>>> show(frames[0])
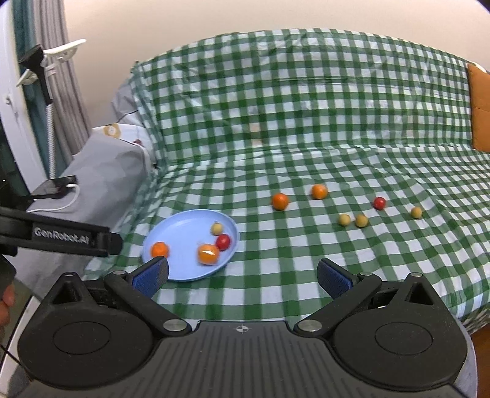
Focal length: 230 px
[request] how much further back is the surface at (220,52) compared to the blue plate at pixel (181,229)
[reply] 15.0 centimetres.
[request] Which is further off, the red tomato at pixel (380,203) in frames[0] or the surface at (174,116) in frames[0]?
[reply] The surface at (174,116) in frames[0].
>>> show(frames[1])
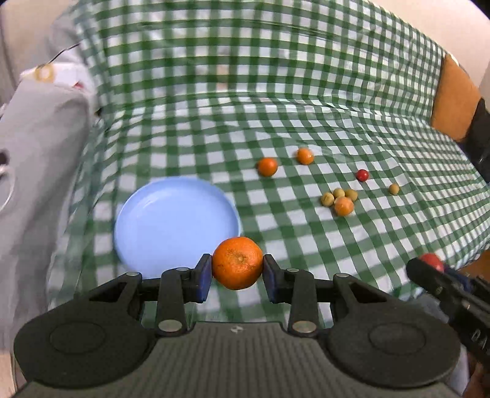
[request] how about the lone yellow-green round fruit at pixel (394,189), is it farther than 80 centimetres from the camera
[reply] No.
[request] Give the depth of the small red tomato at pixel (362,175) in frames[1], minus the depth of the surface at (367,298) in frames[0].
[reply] 40.2 centimetres.
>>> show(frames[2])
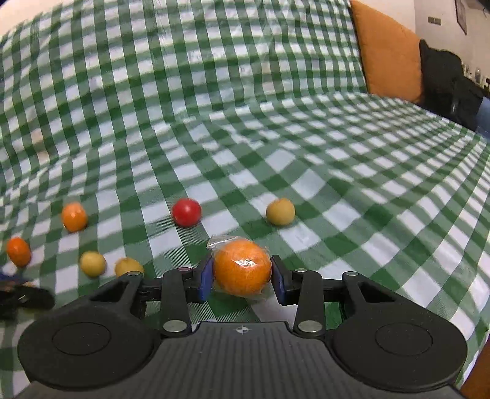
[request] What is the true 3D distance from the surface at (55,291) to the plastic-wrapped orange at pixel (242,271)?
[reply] 19.8 centimetres.
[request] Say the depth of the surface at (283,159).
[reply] 29.7 centimetres.
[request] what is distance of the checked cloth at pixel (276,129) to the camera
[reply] 42.1 centimetres.
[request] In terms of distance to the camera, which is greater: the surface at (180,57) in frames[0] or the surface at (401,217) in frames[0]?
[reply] The surface at (180,57) in frames[0].
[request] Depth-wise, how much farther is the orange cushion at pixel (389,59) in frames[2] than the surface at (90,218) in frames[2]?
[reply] 34.0 centimetres.
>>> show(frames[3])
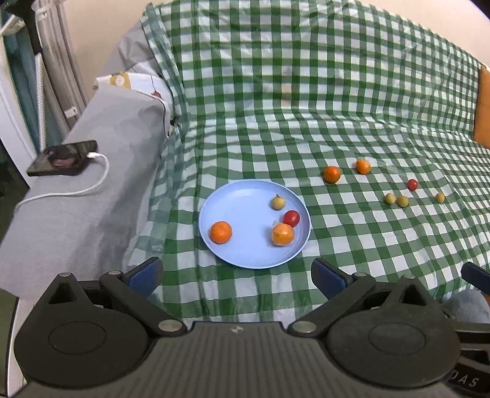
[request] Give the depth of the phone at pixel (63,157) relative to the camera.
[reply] 29.4 centimetres.
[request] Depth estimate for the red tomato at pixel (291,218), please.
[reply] 39.3 centimetres.
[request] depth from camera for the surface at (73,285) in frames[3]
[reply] 7.2 centimetres.
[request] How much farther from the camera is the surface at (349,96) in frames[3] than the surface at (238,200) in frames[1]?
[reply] 22.9 centimetres.
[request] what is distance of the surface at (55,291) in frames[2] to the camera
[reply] 16.0 centimetres.
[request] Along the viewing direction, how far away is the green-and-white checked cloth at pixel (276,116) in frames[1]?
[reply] 57.9 centimetres.
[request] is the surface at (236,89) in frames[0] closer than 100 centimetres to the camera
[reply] Yes.
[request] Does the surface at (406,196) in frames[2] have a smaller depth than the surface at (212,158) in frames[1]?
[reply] Yes.
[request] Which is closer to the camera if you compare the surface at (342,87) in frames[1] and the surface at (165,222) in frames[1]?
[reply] The surface at (165,222) in frames[1].
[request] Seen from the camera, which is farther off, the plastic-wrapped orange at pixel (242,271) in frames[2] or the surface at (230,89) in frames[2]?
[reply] The surface at (230,89) in frames[2].
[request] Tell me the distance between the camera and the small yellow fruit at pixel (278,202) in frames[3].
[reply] 42.3 centimetres.
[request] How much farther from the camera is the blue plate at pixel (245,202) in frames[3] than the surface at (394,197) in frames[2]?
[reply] 20.4 centimetres.
